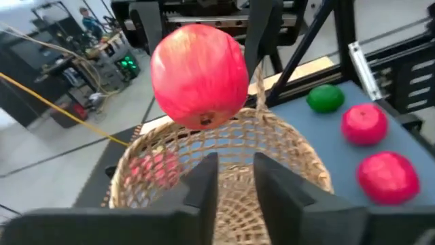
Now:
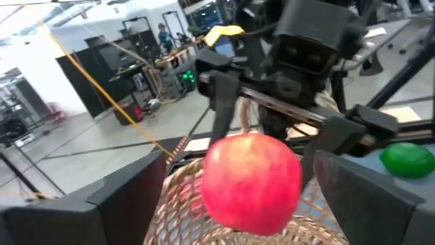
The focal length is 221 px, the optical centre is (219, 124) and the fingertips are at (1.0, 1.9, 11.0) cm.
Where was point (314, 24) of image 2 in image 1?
out of view
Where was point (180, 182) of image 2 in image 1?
[139, 154]
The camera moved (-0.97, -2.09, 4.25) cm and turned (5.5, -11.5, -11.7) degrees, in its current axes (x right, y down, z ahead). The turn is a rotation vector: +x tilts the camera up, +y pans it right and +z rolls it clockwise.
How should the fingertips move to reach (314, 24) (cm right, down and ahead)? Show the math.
In image 1: out of view, so can't triangulate
Estimated depth ≈ 15.8 cm
Right of the camera ≈ 6.9 cm
Down from the camera ≈ -7.3 cm
From the fingertips = (right, down, depth) − fingertips = (6.9, -7.3, 15.8) − (1.0, 1.9, 11.0) = (5.9, -9.2, 4.8) cm
Between the fingers? no
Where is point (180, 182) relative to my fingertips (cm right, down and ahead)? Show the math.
In image 1: (139, 154)
Lens distortion: small
Without the rotation = (139, 154) rotated by (-5.5, 11.5, 11.7) degrees = (179, 162)
Disparity in y = 162 − 182 = -20 px
Pixels from centre = 162 − 124 = 38 px
Depth = (focal length × move down − pixels from centre × move ahead) / disparity = (221 × (-2.09) − 38 × 4.25) / (-20) = (-461.89 − 161.5) / (-20) = -623.39 / (-20) = 31.2 cm
Right of the camera = (x − centre x) × depth / focal length = (180 − 219) × 31.2 / 221 = -5.5 cm
Down from the camera = (y − centre y) × depth / focal length = (182 − 124) × 31.2 / 221 = 8.2 cm
From the fingertips = (right, down, depth) − fingertips = (-5.5, 8.2, 31.2) − (1.0, 1.9, 11.0) = (-6.5, 6.3, 20.2) cm
Between the fingers? no
